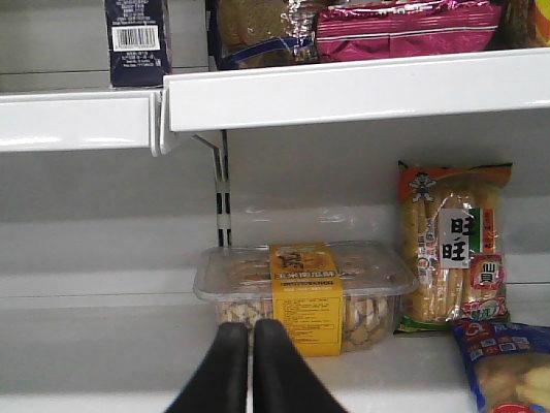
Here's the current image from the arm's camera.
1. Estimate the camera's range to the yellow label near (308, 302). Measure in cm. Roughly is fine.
I'd estimate 53 centimetres.
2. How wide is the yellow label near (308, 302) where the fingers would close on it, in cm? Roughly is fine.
It measures about 7 centimetres.
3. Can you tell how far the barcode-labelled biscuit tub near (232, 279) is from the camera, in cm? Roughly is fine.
57 centimetres, roughly.
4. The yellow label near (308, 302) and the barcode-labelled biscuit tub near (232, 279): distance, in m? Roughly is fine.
About 0.09 metres.
